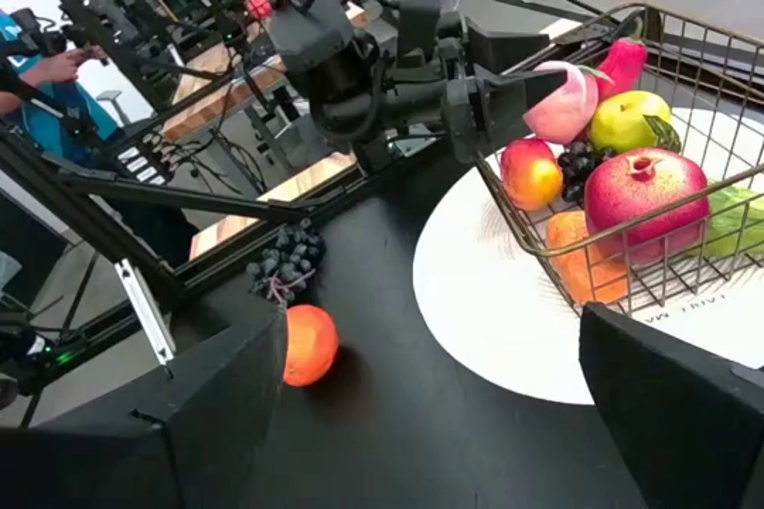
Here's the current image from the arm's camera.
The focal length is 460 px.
If the camera were focused on the red fruit at pixel [643, 191], would switching to the yellow-green apple at pixel [628, 120] mean focusing farther away? Answer: yes
Seen from the camera, would moving rightward make the gripper's sideways miss of the yellow-green apple at pixel [628, 120] worse? Answer: no
Suppose you list the objects from nearest to farthest relative to the camera. Is the red fruit at pixel [643, 191] listed later than the yellow-green apple at pixel [628, 120]? Answer: no
